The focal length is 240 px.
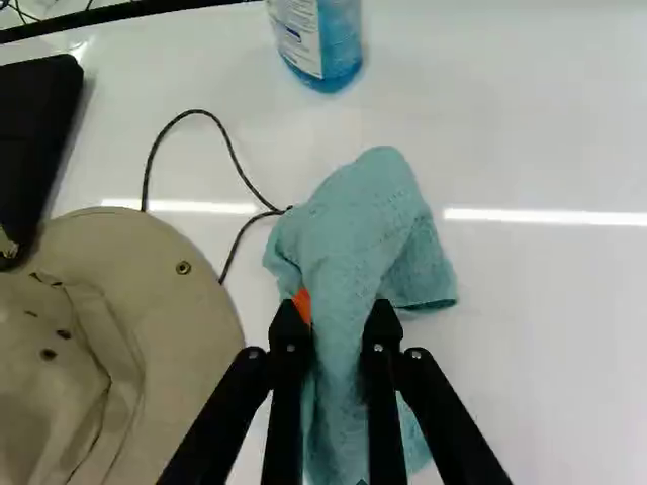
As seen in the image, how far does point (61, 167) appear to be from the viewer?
0.272m

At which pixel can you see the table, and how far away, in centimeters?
(551, 334), 18.6 centimeters

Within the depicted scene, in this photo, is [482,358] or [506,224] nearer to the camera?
[482,358]

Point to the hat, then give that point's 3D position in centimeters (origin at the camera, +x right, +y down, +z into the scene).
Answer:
(167, 304), at (-14.5, 4.7, 21.2)

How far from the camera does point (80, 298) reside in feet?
0.658

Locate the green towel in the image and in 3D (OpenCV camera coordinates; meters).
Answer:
[356,227], at (0.012, -0.012, 0.119)

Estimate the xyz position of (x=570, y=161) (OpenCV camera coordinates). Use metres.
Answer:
(0.221, -0.084, 0.218)

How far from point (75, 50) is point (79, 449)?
486mm

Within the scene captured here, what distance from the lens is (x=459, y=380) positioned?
18.3 cm

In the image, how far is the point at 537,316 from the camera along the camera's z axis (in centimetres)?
19.0

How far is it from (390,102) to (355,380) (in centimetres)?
26.0

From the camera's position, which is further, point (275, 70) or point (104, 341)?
point (275, 70)

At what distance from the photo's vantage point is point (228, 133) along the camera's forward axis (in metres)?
0.258

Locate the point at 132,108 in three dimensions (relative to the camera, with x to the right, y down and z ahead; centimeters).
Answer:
(-23.5, -16.9, 28.0)

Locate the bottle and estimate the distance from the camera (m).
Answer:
[321,34], 0.203 m

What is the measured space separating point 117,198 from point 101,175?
0.041m

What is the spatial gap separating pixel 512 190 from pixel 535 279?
0.081 m

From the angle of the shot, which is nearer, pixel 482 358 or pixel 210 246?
pixel 482 358

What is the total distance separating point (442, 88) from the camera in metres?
0.248

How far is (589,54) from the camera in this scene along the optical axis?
0.796 feet

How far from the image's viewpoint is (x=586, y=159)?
0.217 metres
